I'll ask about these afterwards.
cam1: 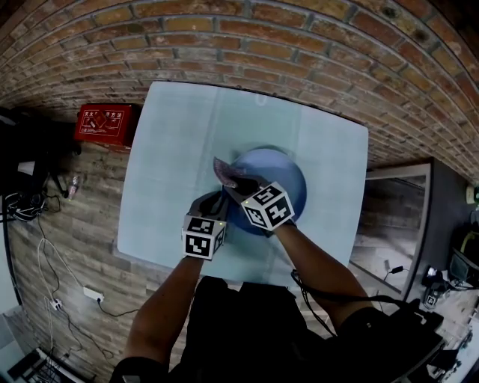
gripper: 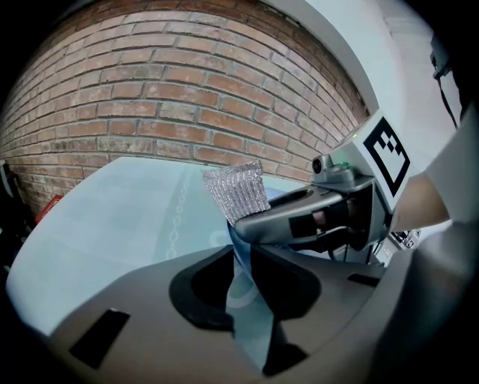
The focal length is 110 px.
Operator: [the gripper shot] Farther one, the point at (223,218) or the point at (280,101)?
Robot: the point at (280,101)
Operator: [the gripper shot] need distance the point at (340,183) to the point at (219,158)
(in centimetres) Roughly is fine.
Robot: 36 cm
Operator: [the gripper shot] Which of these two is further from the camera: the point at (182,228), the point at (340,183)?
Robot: the point at (182,228)
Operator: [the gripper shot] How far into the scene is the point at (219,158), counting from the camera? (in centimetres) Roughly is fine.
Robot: 39 cm
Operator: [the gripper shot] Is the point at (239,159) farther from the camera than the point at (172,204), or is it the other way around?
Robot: the point at (239,159)
